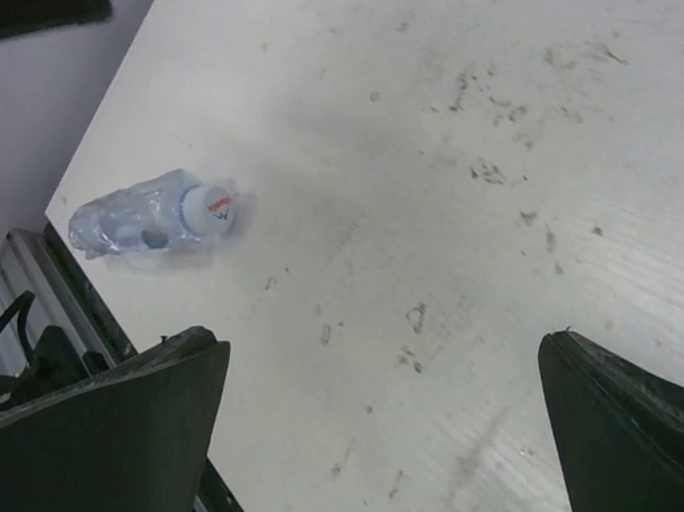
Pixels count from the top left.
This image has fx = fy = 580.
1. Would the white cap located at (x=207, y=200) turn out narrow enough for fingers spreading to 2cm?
no
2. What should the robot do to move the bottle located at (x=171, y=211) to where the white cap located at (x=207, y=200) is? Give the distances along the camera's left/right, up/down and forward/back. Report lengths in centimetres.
2.6cm to the right, then 0.6cm up, then 0.9cm back
